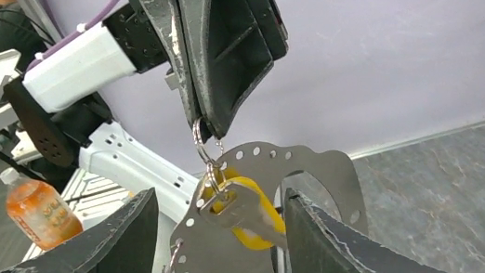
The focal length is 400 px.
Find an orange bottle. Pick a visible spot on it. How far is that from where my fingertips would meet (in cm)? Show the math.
Where the fingertips would meet: pixel (220, 197), depth ~ 15.0 cm
Orange bottle: pixel (39, 211), depth ~ 76.8 cm
Ahead = object depth - fingertip depth = 76.8 - 15.0 = 61.8 cm
Right of the fingertips ~ -35.4 cm
Down from the fingertips ~ 9.7 cm
Straight-line distance = sqrt(ahead**2 + right**2 + down**2) = sqrt(61.8**2 + (-35.4)**2 + 9.7**2) = 71.9 cm
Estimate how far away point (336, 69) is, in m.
0.722
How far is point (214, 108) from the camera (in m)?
0.169
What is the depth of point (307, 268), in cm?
11.3
